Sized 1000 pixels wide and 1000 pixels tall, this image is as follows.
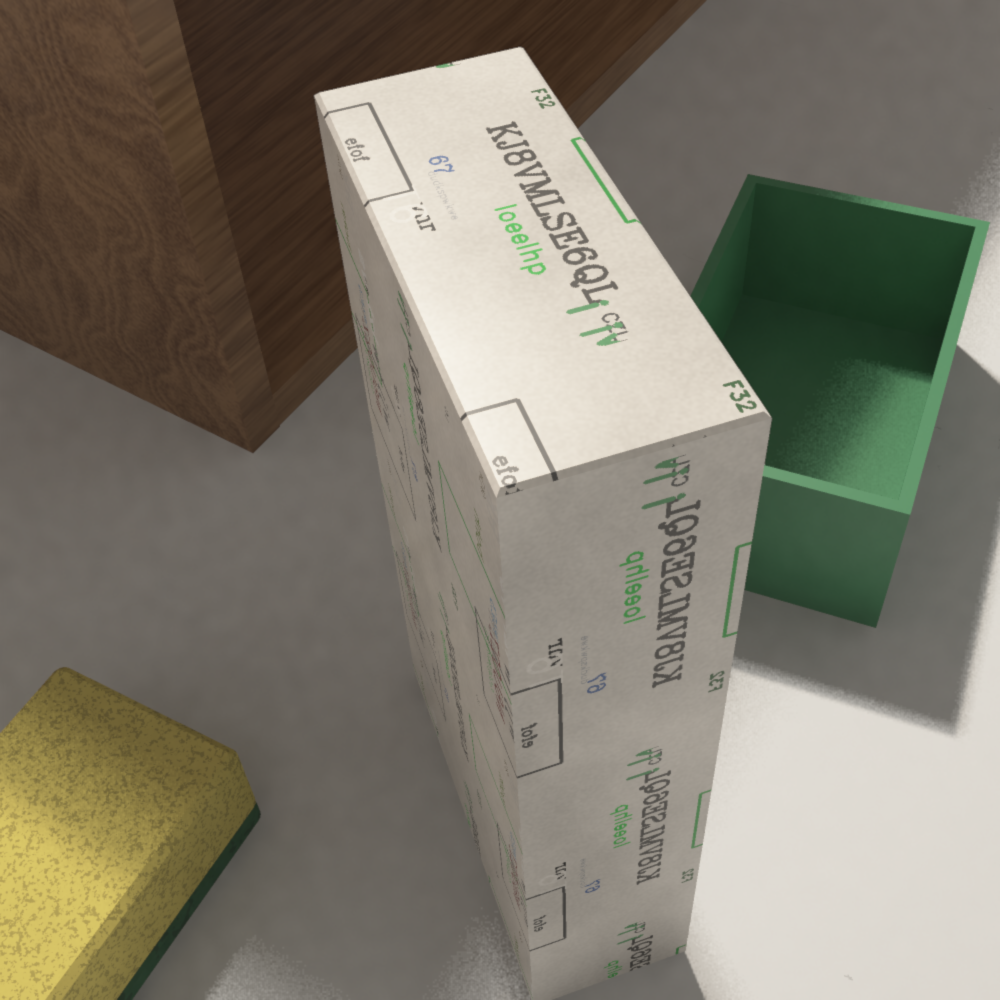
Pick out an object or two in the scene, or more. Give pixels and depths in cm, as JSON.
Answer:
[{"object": "box", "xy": [548, 499], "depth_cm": 16.5}]

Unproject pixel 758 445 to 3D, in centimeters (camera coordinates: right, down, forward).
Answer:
(3.4, -0.7, 17.1)

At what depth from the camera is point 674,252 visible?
1.528ft

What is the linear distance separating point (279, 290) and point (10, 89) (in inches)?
4.54

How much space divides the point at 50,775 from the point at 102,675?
0.190 ft

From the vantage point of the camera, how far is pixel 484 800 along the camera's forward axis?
0.899ft

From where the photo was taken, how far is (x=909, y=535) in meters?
0.38

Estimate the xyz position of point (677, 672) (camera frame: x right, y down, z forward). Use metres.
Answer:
(0.028, 0.027, 0.207)

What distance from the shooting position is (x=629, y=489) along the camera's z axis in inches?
6.65

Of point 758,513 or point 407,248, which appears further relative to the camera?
point 758,513

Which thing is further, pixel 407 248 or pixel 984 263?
pixel 984 263

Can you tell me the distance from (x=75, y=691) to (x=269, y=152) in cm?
24.9

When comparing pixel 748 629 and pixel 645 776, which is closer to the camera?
pixel 645 776

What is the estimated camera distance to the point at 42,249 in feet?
1.31

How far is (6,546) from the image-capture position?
1.285 ft

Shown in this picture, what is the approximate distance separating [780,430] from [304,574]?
0.15 m

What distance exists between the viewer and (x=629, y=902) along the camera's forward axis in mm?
270

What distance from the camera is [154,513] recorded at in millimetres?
398
